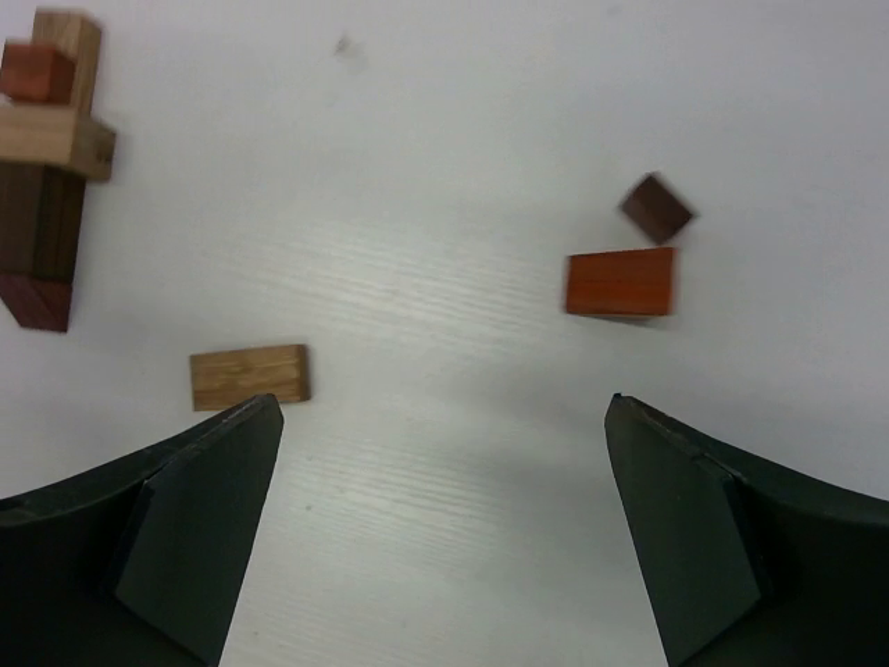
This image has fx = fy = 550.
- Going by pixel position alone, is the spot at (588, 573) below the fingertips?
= yes
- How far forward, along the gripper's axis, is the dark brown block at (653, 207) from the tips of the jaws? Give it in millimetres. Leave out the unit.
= 120
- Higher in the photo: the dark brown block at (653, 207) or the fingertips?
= the dark brown block at (653, 207)
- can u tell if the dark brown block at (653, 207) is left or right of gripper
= right
